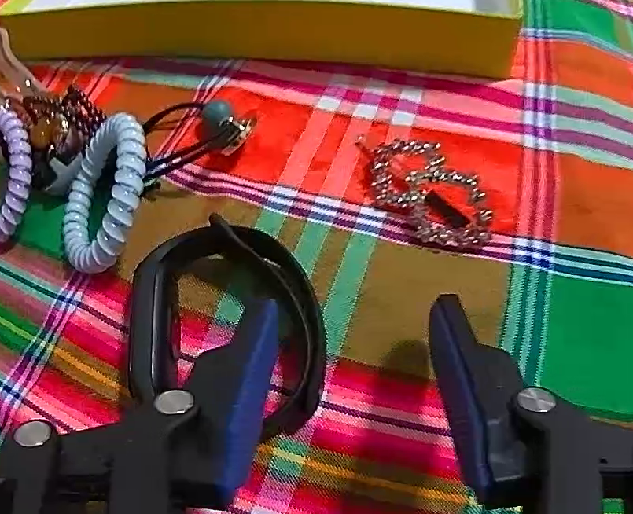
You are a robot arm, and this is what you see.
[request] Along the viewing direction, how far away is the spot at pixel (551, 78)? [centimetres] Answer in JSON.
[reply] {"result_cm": 19.1}
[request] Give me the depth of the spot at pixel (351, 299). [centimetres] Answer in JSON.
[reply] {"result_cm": 14.5}
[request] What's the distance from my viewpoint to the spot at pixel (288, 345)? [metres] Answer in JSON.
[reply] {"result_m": 0.139}
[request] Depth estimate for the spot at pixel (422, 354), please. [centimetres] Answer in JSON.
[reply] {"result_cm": 13.5}
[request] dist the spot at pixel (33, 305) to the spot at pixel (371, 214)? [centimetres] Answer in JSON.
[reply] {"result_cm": 12.3}
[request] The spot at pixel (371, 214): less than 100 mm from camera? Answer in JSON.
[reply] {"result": false}
